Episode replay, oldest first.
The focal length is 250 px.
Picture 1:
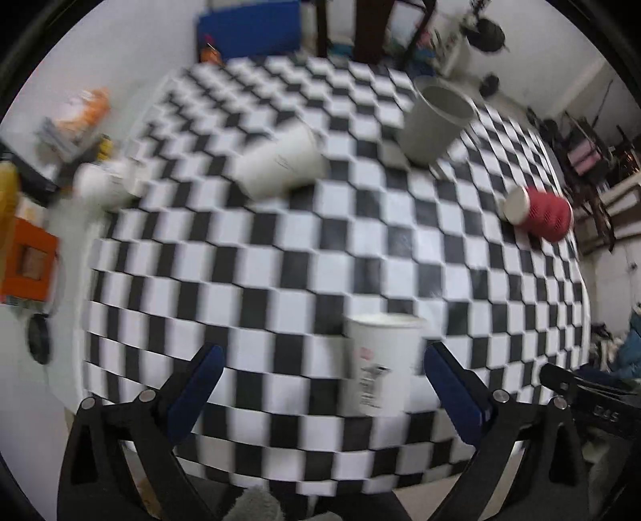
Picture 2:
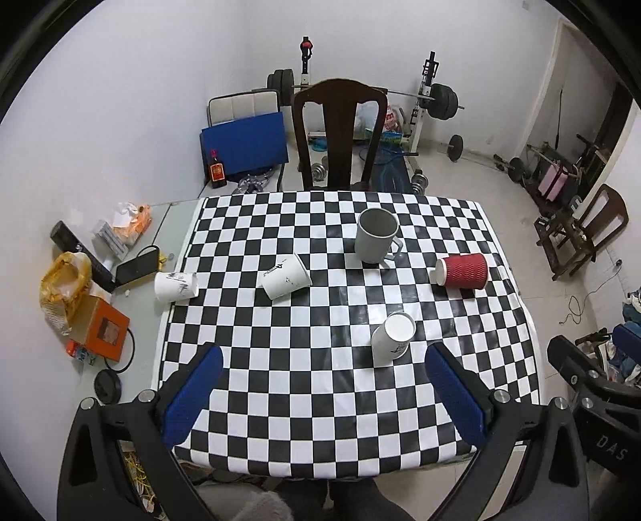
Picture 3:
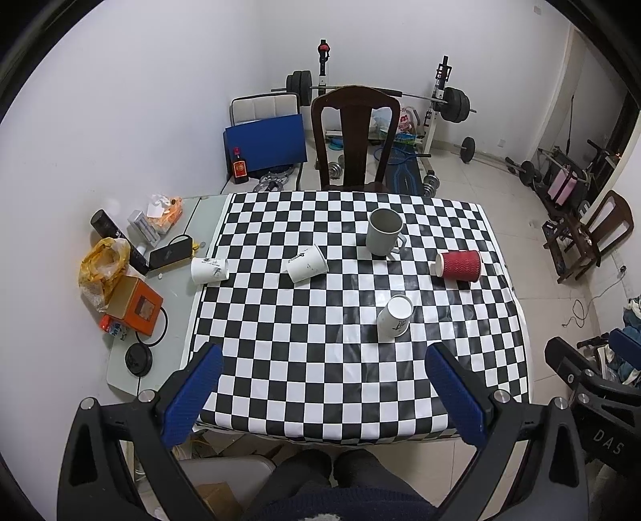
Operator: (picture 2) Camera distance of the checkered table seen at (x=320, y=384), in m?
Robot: 0.400
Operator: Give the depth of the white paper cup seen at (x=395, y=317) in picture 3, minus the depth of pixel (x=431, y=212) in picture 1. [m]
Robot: 0.157
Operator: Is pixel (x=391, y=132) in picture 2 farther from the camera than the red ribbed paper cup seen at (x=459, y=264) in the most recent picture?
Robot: yes
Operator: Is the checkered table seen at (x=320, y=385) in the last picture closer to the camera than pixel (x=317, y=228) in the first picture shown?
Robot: no
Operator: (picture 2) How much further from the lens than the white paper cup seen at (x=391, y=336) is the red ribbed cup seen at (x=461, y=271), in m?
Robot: 0.094
